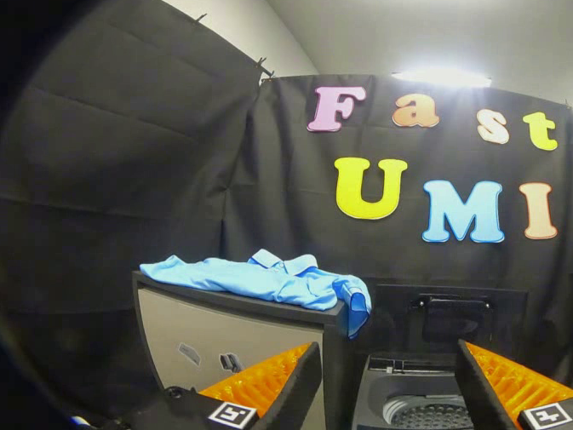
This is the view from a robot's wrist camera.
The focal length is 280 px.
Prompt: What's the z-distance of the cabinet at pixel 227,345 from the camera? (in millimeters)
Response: 400 mm.

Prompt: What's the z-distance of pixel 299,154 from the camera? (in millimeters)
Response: 1274 mm.

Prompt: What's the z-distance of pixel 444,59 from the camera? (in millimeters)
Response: 1940 mm.

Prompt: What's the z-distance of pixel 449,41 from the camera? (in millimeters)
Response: 1693 mm.

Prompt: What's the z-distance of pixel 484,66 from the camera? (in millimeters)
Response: 1778 mm.

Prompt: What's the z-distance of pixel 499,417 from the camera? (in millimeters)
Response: 48 mm.

